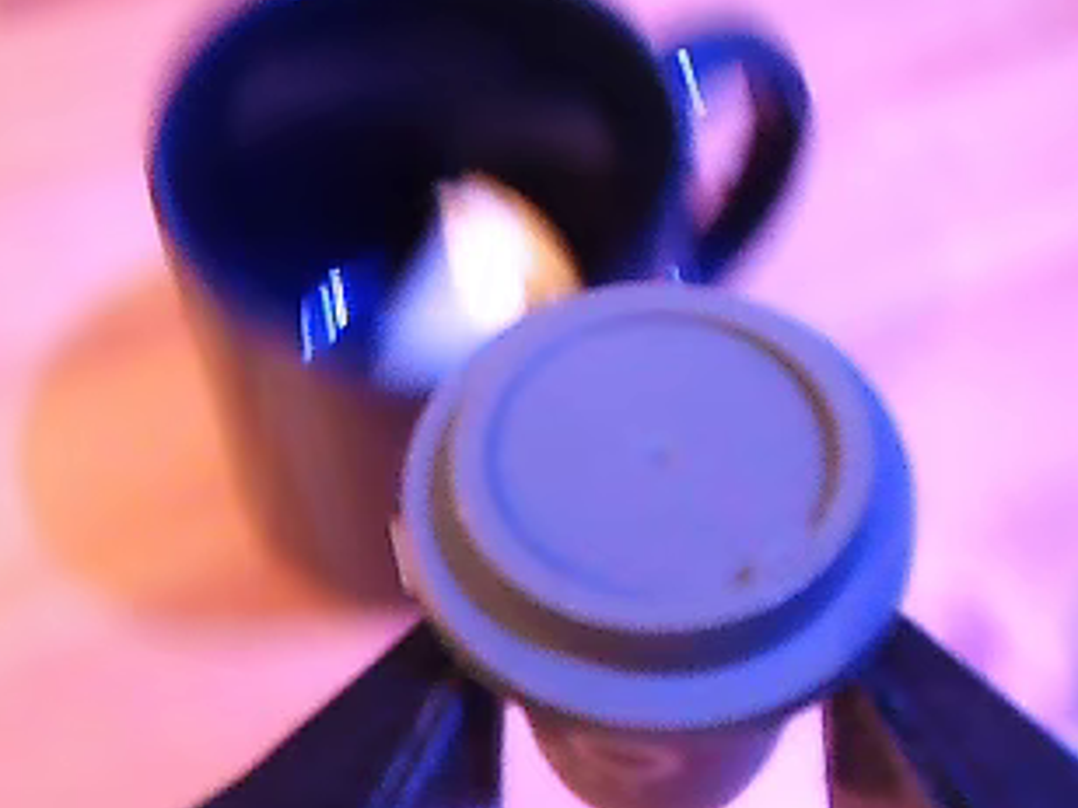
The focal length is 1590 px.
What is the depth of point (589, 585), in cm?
10.1
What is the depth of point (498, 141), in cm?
29.1
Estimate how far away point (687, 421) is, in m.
0.11
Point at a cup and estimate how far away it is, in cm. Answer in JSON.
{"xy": [376, 194], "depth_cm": 30.4}
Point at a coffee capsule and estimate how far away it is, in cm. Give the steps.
Position in the image: (659, 498)
Endpoints: (407, 459), (911, 560)
Apparent size = sqrt((911 - 407)**2 + (560 - 459)**2) = 514 px
Actual size ~ 3.6 cm
Depth = focal length * actual size / apparent size = 1590 * 3.6 / 514 = 11.1 cm
